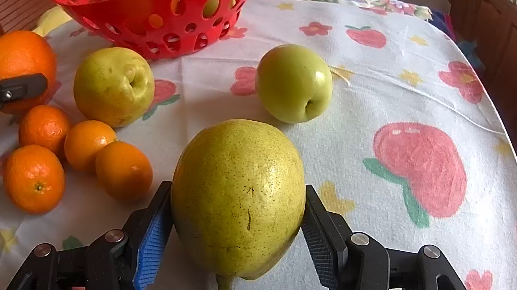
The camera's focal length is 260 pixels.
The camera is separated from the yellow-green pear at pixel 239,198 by 8.3 centimeters.
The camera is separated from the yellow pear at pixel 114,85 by 14.8 centimeters.
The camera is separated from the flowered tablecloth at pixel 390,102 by 17.7 centimeters.
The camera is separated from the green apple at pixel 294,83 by 14.4 centimeters.
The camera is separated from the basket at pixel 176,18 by 18.6 centimeters.
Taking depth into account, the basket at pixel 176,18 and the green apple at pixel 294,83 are 10.6 centimeters apart.
